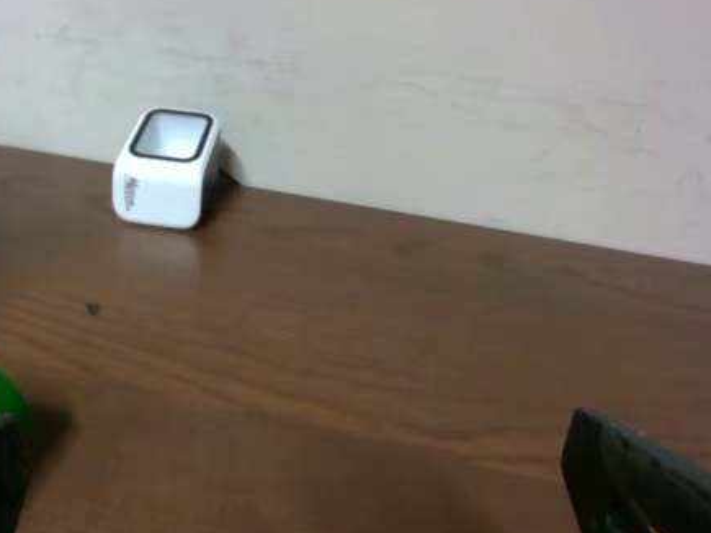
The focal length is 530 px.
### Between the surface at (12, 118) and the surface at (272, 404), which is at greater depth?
the surface at (12, 118)

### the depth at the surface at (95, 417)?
~0.293 m

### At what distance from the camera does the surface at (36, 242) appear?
~0.445 m

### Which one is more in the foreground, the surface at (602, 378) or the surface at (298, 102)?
the surface at (602, 378)

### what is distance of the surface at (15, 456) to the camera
~0.088 m

